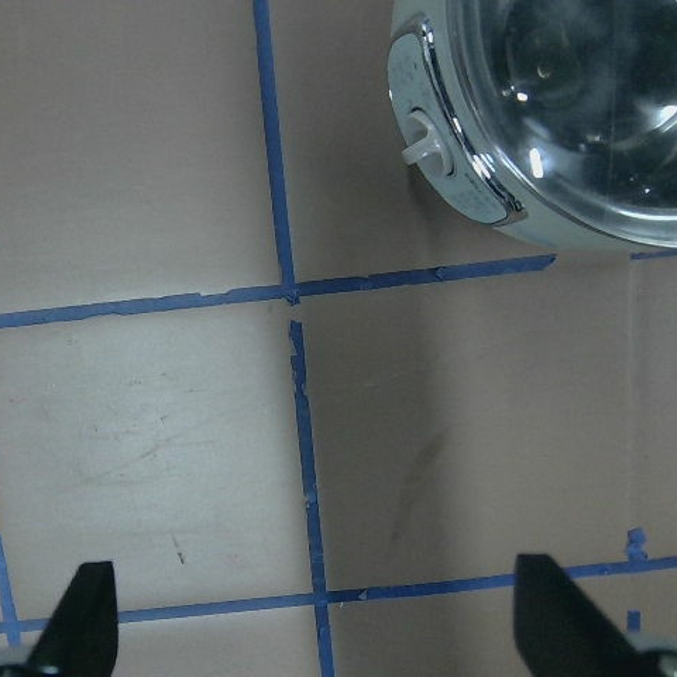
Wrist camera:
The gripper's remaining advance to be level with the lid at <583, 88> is 23.7 cm.
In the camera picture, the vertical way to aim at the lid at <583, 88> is up.
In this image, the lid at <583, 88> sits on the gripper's right.
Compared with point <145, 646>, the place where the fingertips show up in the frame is higher.
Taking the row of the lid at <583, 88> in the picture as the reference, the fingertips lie below it.
